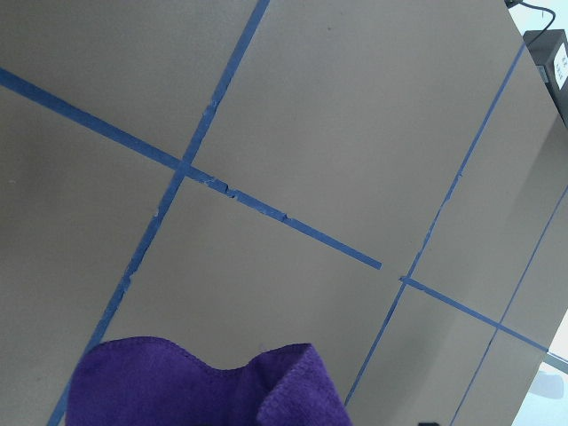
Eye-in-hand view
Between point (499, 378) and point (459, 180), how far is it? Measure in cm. 62
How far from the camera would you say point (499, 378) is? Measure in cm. 98
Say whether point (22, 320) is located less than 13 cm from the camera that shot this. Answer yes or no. No.
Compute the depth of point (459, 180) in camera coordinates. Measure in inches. 25
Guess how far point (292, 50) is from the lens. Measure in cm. 39
